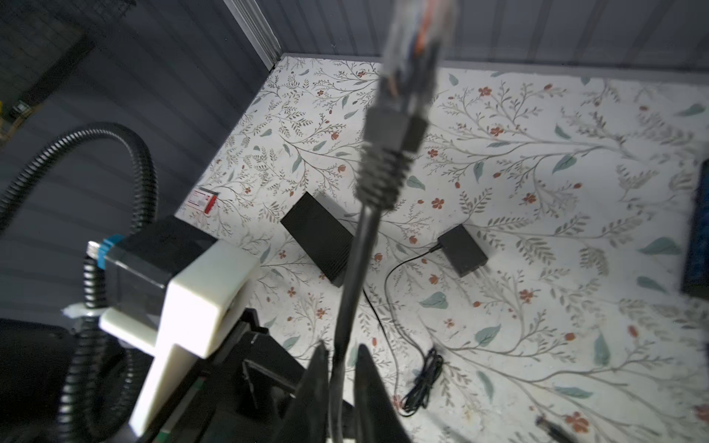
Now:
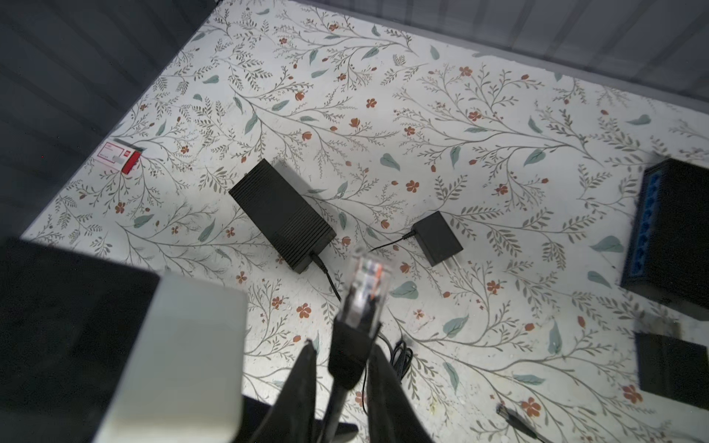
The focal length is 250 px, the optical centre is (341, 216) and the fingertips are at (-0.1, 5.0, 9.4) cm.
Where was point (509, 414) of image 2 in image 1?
[552, 427]
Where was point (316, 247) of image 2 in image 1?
[351, 263]
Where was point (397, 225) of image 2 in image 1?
[424, 240]
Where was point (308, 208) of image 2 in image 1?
[343, 230]
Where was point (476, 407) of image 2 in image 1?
[514, 418]
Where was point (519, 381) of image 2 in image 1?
[561, 393]
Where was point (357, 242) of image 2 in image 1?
[388, 257]
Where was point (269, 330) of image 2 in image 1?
[315, 337]
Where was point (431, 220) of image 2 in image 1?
[453, 233]
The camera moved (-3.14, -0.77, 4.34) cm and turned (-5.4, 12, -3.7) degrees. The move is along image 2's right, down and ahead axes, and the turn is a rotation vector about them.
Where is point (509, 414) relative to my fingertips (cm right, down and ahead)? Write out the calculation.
In image 1: (552, 427)
Lens distortion: small
Corrected for the turn = (552, 427) rotated by (5.4, -12, 3.7) degrees = (455, 376)
Disparity in x = 455 - 509 = -54 px
Pixels from centre = 455 - 341 = 114 px
Depth = (focal length * move right - pixels from centre * move ahead) / disparity = (250 * (-3.14) - 114 * 4.34) / (-54) = (-785 - 494.76) / (-54) = -1279.76 / (-54) = 23.7 cm
Right of the camera: about 16.1 cm
Down from the camera: about 17.7 cm
From the fingertips = (right, down, depth) - fingertips = (16.1, 17.7, 23.7) - (-0.1, 5.0, 9.4) = (16.2, 12.7, 14.3) cm
Would the fingertips close on that exact spot? no
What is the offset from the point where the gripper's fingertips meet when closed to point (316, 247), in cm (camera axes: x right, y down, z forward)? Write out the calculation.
In image 1: (351, 263)
Lens distortion: small
Corrected for the turn = (351, 263) rotated by (5.4, -12, 3.7) degrees = (296, 238)
Disparity in x = 296 - 316 = -20 px
Pixels from centre = 296 - 341 = -45 px
Depth = (focal length * move right - pixels from centre * move ahead) / disparity = (250 * (-3.14) - (-45) * 4.34) / (-20) = (-785 - (-195.3)) / (-20) = -589.7 / (-20) = 29.5 cm
Right of the camera: about -3.0 cm
Down from the camera: about 3.5 cm
From the fingertips = (right, down, depth) - fingertips = (-3.0, 3.5, 29.5) - (-0.1, 5.0, 9.4) = (-2.9, -1.5, 20.1) cm
Would the fingertips close on that exact spot? no
